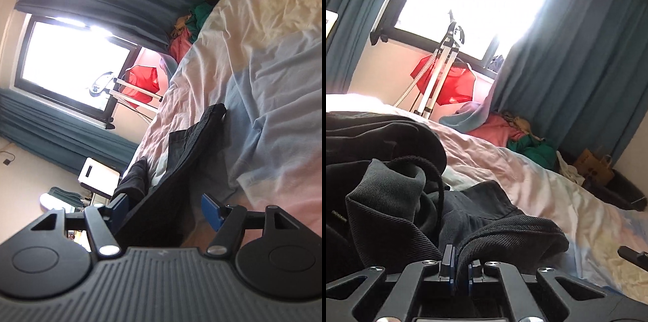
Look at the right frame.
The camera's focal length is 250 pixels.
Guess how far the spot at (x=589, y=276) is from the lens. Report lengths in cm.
43.8 cm
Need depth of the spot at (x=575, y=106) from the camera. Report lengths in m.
1.845 m
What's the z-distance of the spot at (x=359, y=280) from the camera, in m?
0.073 m
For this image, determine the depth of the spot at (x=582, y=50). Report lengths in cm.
169.1 cm
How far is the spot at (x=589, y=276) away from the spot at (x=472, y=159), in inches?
17.2 in
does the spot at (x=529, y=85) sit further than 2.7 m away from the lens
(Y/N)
N
